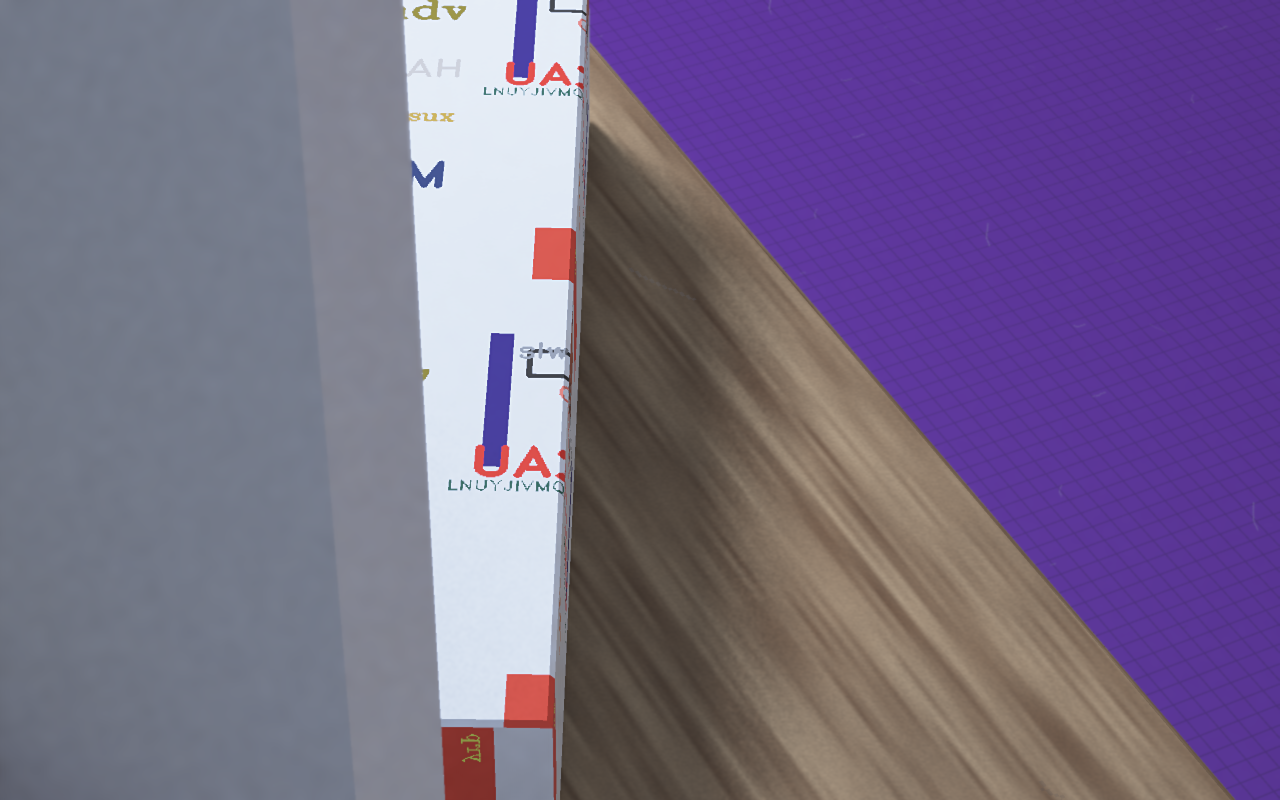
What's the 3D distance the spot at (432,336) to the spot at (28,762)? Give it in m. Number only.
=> 0.188
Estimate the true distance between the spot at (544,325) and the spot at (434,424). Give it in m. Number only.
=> 0.030
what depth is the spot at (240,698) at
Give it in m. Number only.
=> 0.273
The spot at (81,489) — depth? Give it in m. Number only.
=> 0.269
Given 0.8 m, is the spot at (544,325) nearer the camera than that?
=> Yes
